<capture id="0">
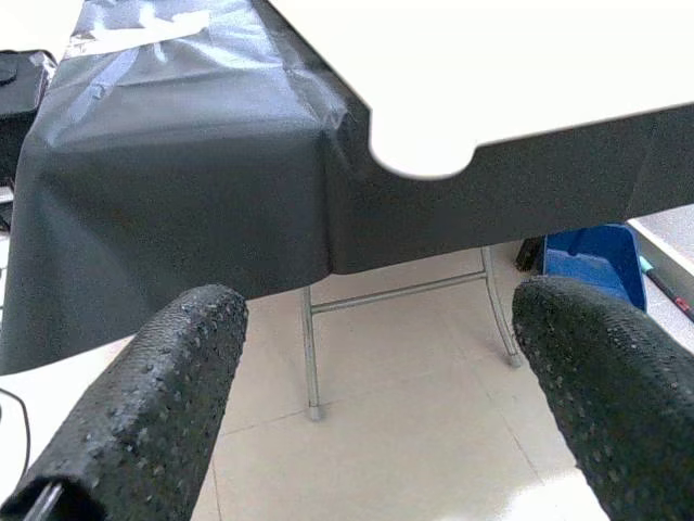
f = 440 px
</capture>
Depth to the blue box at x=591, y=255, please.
1186 mm from the camera.
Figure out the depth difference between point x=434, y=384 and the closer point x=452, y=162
By about 671 mm.
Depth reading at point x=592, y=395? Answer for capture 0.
73 mm or so.
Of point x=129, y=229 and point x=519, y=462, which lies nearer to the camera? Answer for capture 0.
Point x=129, y=229, it seems.
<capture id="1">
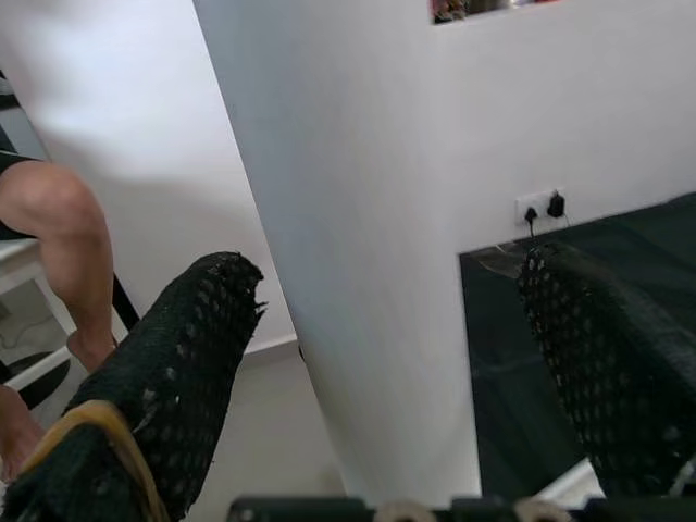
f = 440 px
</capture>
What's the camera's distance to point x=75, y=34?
818 mm or so.
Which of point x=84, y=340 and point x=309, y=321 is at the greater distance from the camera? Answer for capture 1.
That would be point x=84, y=340.
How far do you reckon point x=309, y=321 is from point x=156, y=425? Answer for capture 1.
Approximately 33 mm.
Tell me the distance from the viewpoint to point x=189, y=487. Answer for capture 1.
About 67 mm.
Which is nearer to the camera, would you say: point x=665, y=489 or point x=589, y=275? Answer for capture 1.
Point x=665, y=489 is closer.
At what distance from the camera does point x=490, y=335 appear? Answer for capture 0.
1010 mm, roughly.
